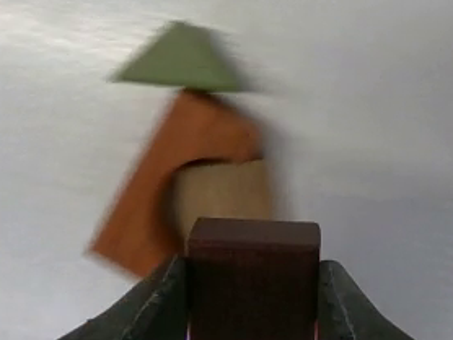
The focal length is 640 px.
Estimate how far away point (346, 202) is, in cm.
22.5
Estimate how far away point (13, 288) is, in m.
0.23
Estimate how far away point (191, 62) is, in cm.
18.8
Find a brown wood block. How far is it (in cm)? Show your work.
Pixel: (209, 189)
Endpoints: (173, 204), (268, 185)
Apparent size = sqrt((268 - 173)**2 + (204 - 185)**2) = 97 px
Actual size ~ 3.2 cm
Depth = focal length * actual size / apparent size = 640 * 3.2 / 97 = 21.1 cm
